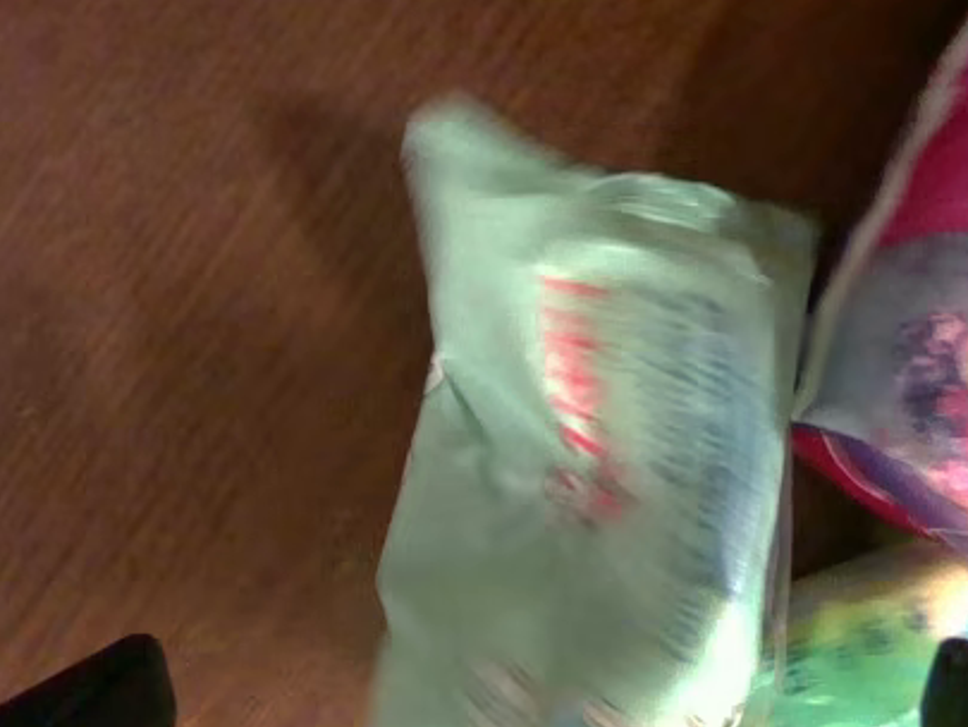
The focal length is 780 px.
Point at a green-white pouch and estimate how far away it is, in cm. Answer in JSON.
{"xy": [574, 565], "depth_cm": 14.4}
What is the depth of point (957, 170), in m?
0.119
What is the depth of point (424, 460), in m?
0.160
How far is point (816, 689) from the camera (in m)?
0.147
